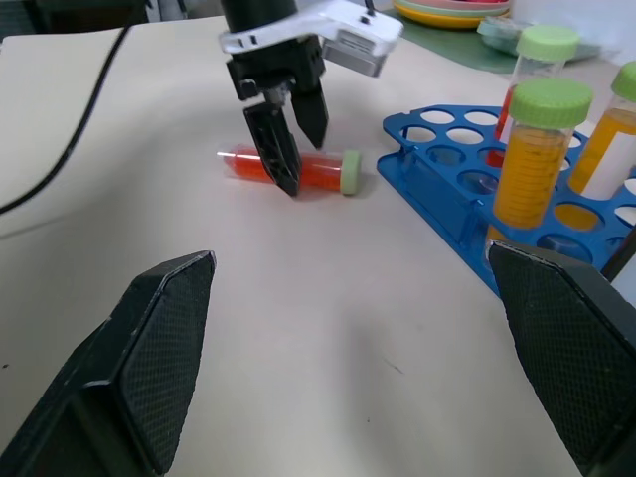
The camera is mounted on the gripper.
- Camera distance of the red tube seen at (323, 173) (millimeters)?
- 301 mm
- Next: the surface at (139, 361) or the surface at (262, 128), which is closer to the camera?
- The surface at (139, 361)
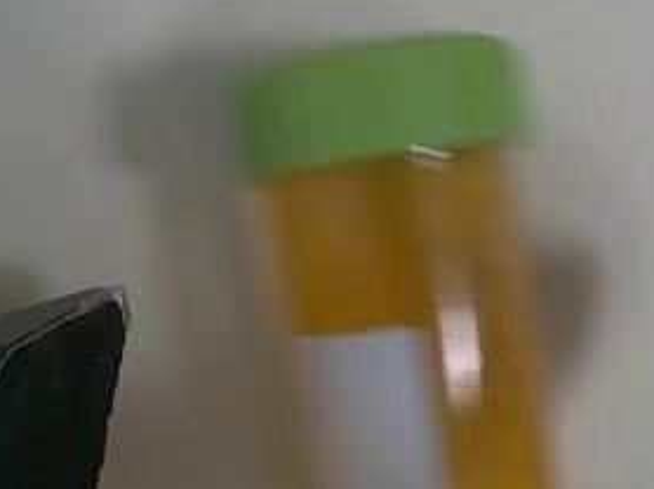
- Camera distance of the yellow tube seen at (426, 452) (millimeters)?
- 103 mm
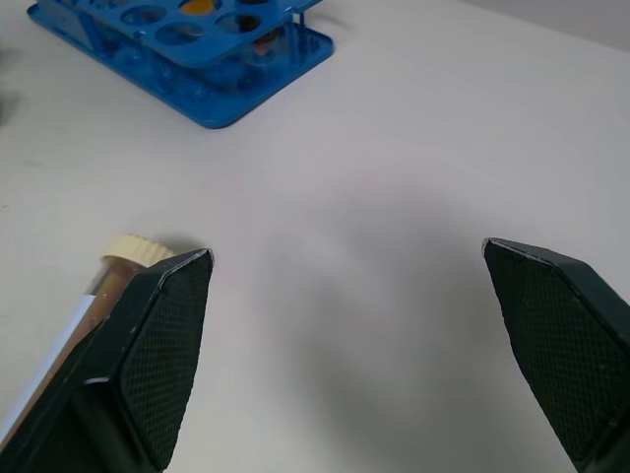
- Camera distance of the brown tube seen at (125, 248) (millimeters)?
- 163 mm
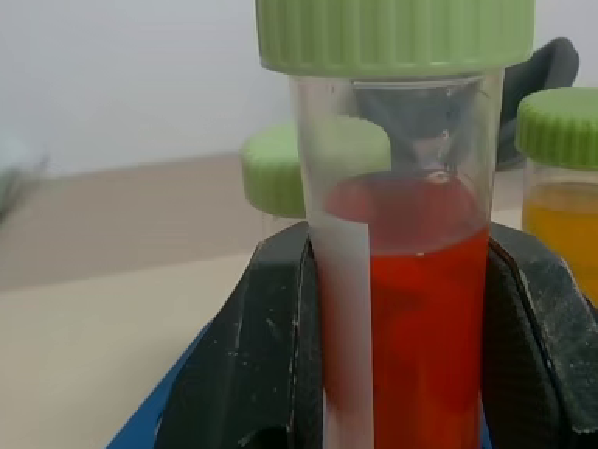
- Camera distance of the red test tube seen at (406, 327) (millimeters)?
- 77 mm
